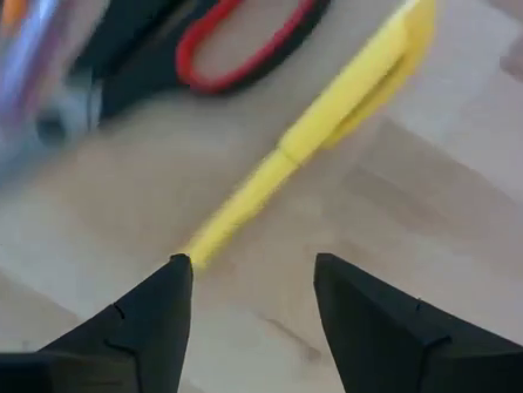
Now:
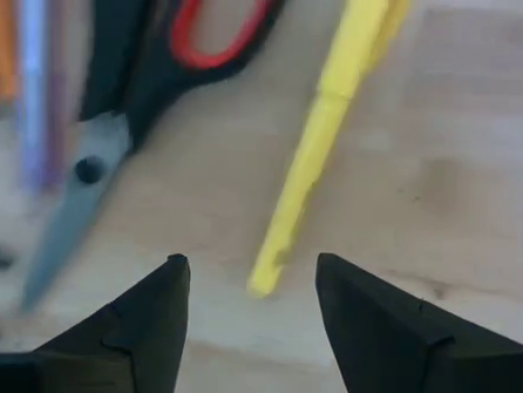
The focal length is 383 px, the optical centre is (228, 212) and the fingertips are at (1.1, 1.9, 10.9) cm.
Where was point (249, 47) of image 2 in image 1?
[237, 84]
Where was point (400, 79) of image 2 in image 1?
[344, 166]
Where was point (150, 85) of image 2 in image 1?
[140, 75]
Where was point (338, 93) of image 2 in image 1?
[291, 156]
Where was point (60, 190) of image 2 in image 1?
[14, 133]
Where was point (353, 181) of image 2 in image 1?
[273, 233]
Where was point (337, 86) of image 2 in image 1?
[293, 150]
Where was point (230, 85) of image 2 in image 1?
[207, 107]
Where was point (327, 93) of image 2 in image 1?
[284, 152]
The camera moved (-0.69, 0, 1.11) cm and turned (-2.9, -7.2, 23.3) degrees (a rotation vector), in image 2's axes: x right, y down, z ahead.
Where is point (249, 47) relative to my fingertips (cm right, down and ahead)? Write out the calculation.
In image 1: (237, 84)
Lens distortion: small
With the camera's turn undone = (237, 84) rotated by (2.9, 7.2, -23.3) degrees = (228, 60)
Disparity in x = 228 − 249 = -21 px
Pixels from centre = 228 − 228 = 0 px
Depth = (focal length × move right − pixels from centre × move ahead) / disparity = (383 × (-0.69) − 0 × 1.11) / (-21) = (-264.27 − 0) / (-21) = -264.27 / (-21) = 12.6 cm
Right of the camera = (x − centre x) × depth / focal length = (249 − 228) × 12.6 / 383 = 0.7 cm
Down from the camera = (y − centre y) × depth / focal length = (47 − 212) × 12.6 / 383 = -5.4 cm
Offset = (right, down, depth) − fingertips = (0.7, -5.4, 12.6) − (1.1, 1.9, 10.9) = (-0.4, -7.3, 1.7) cm
Between the fingers? no
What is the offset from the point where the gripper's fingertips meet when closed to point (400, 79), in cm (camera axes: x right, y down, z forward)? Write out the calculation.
In image 1: (344, 166)
Lens distortion: small
With the camera's turn undone = (344, 166) rotated by (2.9, 7.2, -23.3) degrees = (365, 90)
Disparity in x = 365 − 400 = -35 px
Pixels from centre = 365 − 228 = 137 px
Depth = (focal length × move right − pixels from centre × move ahead) / disparity = (383 × (-0.69) − 137 × 1.11) / (-35) = (-264.27 − 152.07) / (-35) = -416.34 / (-35) = 11.9 cm
Right of the camera = (x − centre x) × depth / focal length = (400 − 228) × 11.9 / 383 = 5.3 cm
Down from the camera = (y − centre y) × depth / focal length = (79 − 212) × 11.9 / 383 = -4.1 cm
Offset = (right, down, depth) − fingertips = (5.3, -4.1, 11.9) − (1.1, 1.9, 10.9) = (4.2, -6.0, 1.0) cm
Between the fingers? no
